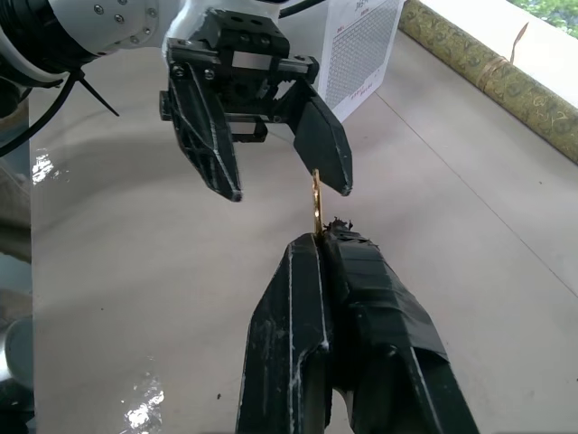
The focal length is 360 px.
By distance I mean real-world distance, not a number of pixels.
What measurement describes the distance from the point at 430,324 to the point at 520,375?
23.0 centimetres

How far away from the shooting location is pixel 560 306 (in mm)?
266

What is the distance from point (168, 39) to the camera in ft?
0.527

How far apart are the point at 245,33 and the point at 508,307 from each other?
0.261 meters

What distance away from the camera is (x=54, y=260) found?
0.265 metres

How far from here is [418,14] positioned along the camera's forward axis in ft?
1.534

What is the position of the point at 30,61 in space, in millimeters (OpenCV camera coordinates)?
(-154, -95, 213)

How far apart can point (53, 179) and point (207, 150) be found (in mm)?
252

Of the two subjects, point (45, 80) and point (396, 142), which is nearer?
point (45, 80)

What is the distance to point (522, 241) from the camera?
30.2 cm

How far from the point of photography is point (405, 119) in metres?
0.394

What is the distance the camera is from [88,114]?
1.207 ft

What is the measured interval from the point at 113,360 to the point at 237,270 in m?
0.101

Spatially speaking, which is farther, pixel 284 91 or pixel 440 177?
pixel 440 177

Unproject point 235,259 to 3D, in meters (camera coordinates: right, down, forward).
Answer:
(-0.038, 0.032, 0.278)

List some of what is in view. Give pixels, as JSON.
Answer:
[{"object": "gold coins", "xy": [316, 201]}]

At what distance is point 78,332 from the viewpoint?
237mm

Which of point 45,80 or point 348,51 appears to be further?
point 348,51
